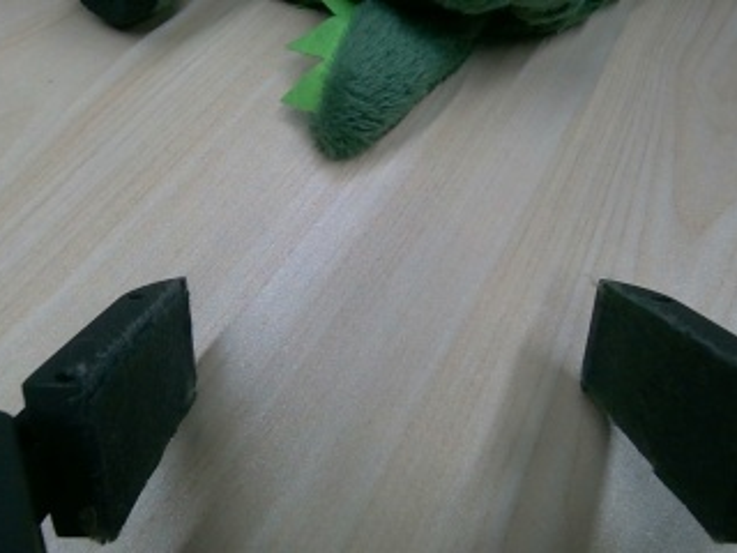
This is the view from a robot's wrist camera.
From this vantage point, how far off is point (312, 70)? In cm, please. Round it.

Around 15 centimeters.

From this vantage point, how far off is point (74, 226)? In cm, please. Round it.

Around 12 centimeters.

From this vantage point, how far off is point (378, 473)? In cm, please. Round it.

Around 10 centimeters.

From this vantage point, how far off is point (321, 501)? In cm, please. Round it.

Around 9 centimeters.

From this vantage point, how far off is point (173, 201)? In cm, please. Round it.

Around 12 centimeters.

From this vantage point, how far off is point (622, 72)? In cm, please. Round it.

Around 15 centimeters.

